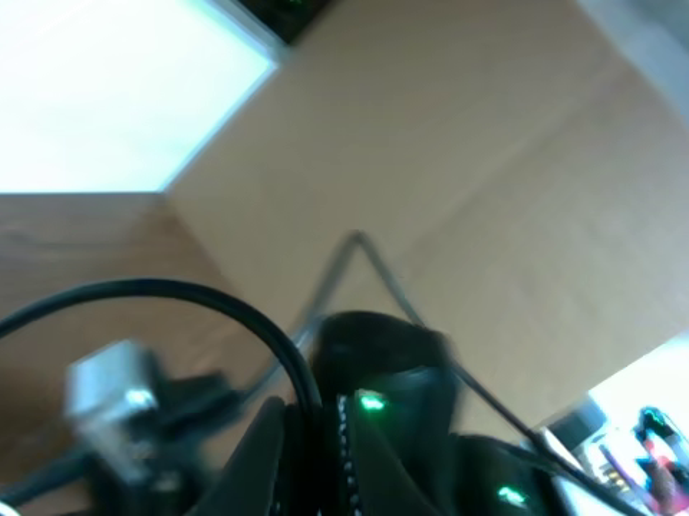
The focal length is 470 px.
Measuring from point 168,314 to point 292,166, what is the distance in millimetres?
358

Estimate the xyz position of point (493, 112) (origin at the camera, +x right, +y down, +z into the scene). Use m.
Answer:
(0.241, -0.237, 0.774)

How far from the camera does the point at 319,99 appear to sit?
0.856 m

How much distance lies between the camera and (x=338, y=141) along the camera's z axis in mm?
854

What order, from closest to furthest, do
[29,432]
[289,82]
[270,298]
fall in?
1. [29,432]
2. [289,82]
3. [270,298]

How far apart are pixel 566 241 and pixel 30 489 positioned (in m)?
0.744

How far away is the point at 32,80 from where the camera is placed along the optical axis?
0.478m

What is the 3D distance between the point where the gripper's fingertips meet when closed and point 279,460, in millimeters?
27

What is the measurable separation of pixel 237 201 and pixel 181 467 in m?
0.785

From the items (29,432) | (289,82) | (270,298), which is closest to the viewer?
(29,432)

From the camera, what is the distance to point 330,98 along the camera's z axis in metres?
0.850

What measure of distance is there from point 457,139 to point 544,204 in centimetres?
17.5

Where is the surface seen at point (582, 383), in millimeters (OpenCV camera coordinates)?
(379, 201, 766)

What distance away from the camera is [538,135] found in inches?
29.71

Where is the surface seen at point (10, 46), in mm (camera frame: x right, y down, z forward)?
(-323, -205, 428)

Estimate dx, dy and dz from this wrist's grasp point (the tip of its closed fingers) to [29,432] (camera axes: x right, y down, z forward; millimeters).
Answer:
(-292, 132, 326)

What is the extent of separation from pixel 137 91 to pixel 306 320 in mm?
499

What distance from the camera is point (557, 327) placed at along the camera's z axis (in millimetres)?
763

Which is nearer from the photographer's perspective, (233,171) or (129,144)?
(129,144)

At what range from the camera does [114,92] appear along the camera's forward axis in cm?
58.8

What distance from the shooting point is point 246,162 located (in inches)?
35.59

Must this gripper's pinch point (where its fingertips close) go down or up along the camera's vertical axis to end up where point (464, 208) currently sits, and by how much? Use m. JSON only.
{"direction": "up", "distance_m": 0.116}

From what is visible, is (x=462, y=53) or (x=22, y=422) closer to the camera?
(x=22, y=422)

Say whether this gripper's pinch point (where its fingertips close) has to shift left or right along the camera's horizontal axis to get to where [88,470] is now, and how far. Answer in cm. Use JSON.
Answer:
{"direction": "left", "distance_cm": 11.5}

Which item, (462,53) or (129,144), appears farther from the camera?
(462,53)

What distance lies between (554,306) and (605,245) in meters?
0.118

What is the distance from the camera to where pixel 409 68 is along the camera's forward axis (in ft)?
2.653
